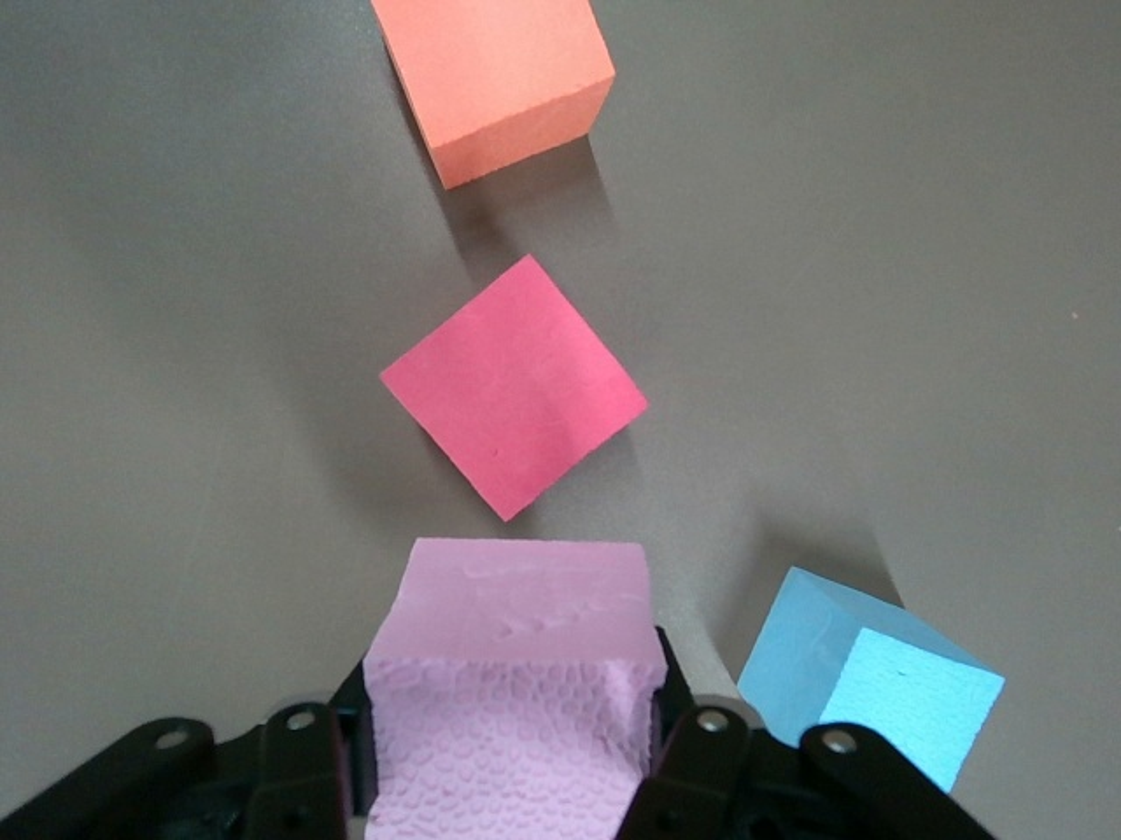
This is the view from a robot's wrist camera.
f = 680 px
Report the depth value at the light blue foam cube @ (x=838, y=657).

Around 23.9 cm.

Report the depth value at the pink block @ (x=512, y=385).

Around 21.0 cm.

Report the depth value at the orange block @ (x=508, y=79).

Around 19.8 cm.

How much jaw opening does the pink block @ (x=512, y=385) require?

About 5.8 cm, judging by the image.

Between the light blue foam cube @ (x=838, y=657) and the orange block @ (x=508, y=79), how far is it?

It comes to 21.9 cm.

